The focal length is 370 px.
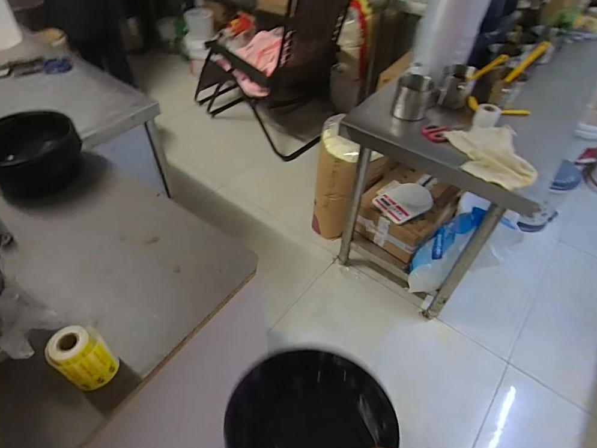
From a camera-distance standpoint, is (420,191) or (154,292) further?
(420,191)

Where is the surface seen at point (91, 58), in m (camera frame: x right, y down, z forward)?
(-1.368, -1.094, 2.378)

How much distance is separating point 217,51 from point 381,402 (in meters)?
2.090

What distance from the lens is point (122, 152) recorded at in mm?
1223

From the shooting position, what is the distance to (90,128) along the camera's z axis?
1010 mm

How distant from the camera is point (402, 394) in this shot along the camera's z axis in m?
1.622

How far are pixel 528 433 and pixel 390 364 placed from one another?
532 millimetres

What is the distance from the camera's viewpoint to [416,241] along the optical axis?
143.4 cm

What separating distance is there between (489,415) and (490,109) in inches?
43.89

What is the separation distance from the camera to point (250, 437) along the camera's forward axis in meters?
0.513

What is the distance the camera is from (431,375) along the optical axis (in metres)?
1.562

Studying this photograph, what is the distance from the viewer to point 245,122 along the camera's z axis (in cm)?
232.0

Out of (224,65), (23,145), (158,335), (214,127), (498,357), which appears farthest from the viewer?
(214,127)

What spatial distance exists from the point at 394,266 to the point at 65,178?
1226 mm

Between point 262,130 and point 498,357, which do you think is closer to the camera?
point 498,357

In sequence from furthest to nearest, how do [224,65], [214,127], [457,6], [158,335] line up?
[214,127]
[224,65]
[457,6]
[158,335]

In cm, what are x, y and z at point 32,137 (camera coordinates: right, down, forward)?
(-65.3, -21.2, 88.2)

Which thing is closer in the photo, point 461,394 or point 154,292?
point 154,292

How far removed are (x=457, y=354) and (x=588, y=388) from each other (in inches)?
17.55

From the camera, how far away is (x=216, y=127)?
248.8 centimetres

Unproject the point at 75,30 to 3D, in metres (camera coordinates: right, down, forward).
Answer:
(-1.419, -1.228, 2.282)

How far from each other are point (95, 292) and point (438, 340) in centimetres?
135.0

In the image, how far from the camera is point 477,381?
4.764 ft
